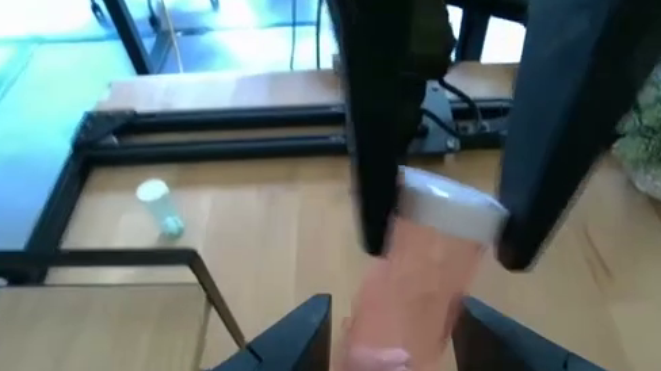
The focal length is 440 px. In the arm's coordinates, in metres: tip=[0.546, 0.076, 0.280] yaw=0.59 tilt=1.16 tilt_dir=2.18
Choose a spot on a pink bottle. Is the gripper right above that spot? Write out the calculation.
Pink bottle: pixel (449, 222)
Spot straight below the gripper: (394, 315)
Error right in the picture ≈ 0.012 m
Error up in the picture ≈ 0.007 m
Picture right, in the arm's axes = (cos(yaw), sin(yaw)) = (cos(0.59), sin(0.59)) = (0.831, 0.556)
Picture up, in the arm's axes = (-sin(yaw), cos(yaw)) = (-0.556, 0.831)
Move = error right · picture right + error up · picture up = 0.012 · (0.831, 0.556) + 0.007 · (-0.556, 0.831) = (0.006, 0.012) m
Target = tip + move = (0.546, 0.076) + (0.006, 0.012) = (0.552, 0.088) m
Distance to move = √(0.006² + 0.012²) = 0.013 m
Lined up (within 0.02 m)? 0.013 < 0.02, so yes
